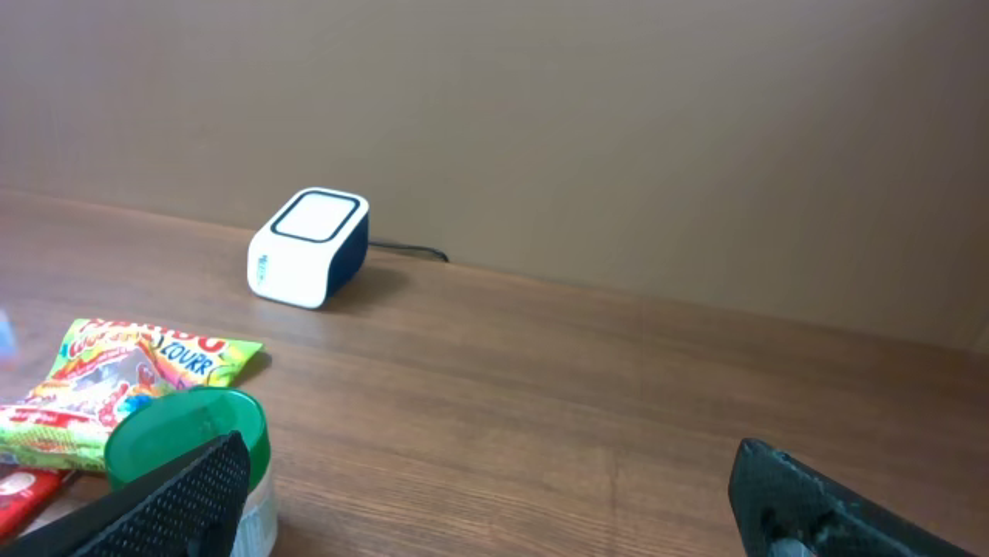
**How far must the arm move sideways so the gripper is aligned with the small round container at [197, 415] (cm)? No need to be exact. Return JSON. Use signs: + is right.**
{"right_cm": -14}

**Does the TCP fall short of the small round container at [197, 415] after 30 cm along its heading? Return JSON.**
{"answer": false}

